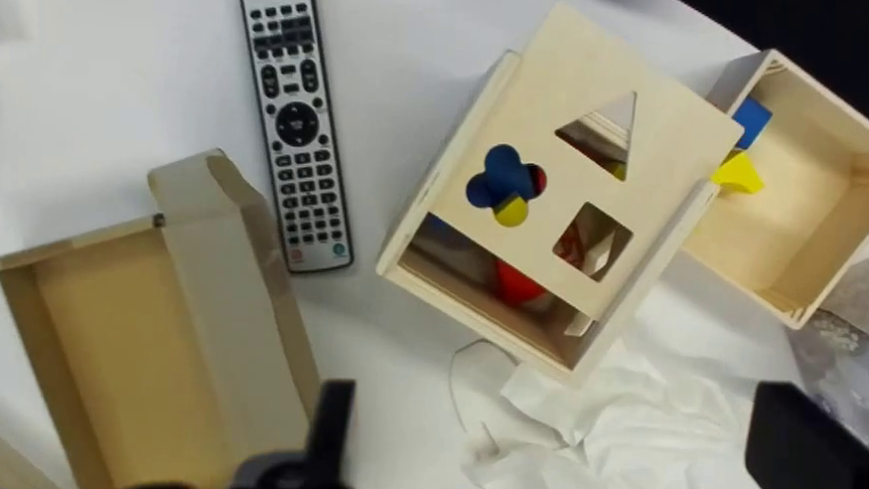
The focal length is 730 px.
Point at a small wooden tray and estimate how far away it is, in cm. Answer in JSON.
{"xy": [804, 184], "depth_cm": 53.7}
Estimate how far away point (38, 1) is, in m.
0.50
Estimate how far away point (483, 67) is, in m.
0.52
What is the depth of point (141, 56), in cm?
51.4
